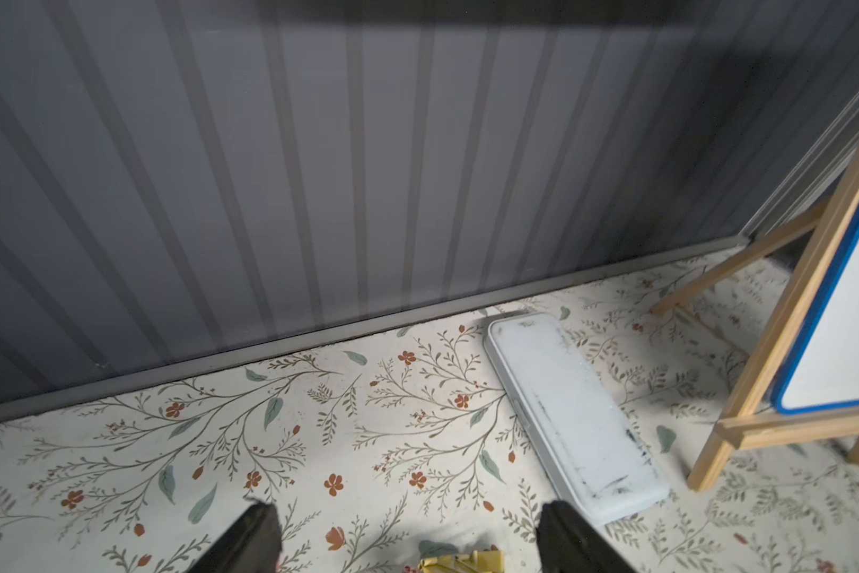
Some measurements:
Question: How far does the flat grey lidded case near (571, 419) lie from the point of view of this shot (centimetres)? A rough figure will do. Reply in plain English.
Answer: Estimated at 33 cm.

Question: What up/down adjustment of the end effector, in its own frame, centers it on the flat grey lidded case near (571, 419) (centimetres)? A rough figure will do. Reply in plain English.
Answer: It's 14 cm down in the gripper's frame.

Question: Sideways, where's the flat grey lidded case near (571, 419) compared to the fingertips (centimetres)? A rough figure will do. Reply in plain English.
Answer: I'd say 16 cm to the right.

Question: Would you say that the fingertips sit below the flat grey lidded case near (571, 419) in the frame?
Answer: Yes.

